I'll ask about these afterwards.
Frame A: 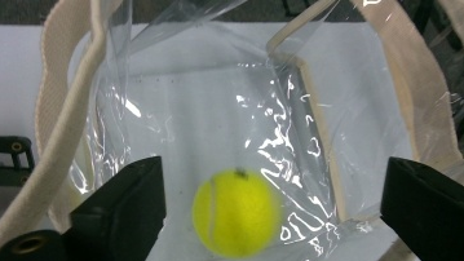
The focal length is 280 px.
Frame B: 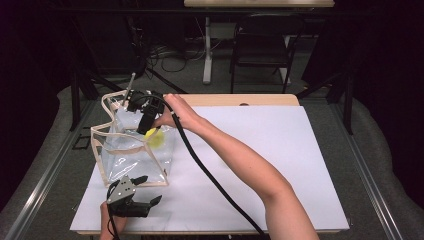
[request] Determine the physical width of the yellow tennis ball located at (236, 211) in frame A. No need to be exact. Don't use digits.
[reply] nine centimetres
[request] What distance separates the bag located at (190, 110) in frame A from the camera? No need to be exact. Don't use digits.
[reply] thirty-one centimetres
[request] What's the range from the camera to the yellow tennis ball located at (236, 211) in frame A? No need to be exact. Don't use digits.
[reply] twenty-eight centimetres
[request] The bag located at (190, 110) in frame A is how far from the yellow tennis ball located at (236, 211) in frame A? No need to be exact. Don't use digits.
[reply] twelve centimetres
